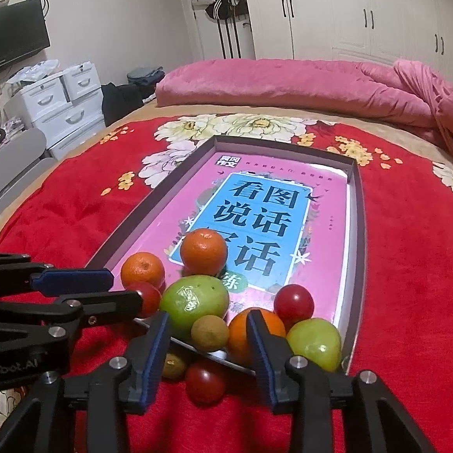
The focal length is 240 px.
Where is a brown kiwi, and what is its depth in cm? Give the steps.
Location: (209, 332)
Opposite edges: (192, 339), (227, 327)
Span in pixels = √((227 - 192)² + (339 - 327)²) = 37 px
Actual span ≈ 2.3 cm
Distance from the camera = focal length · actual span / span in pixels = 240 · 2.3 / 37 = 14.9 cm
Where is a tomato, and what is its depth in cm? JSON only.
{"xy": [205, 377], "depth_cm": 14.5}
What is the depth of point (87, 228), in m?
0.292
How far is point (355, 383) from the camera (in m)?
0.063
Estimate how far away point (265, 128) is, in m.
0.405
